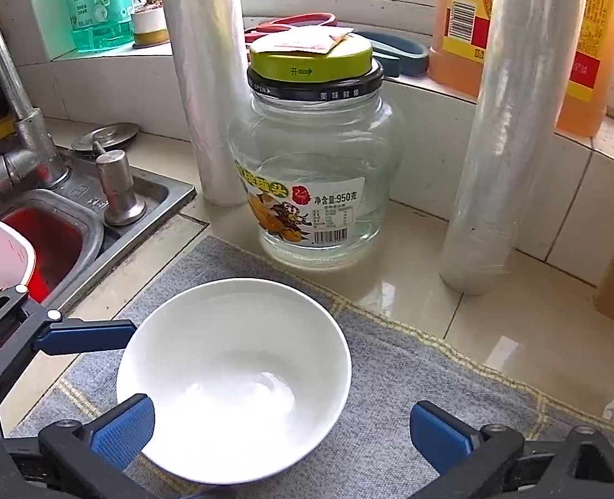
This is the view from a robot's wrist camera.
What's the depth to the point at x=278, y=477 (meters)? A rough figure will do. 0.18 meters
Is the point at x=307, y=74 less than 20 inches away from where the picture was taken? Yes
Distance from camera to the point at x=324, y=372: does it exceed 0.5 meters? No
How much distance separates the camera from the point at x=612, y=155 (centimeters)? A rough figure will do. 22 centimeters
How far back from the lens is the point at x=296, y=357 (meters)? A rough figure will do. 0.21 meters
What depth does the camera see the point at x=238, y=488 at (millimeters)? 179 millimeters
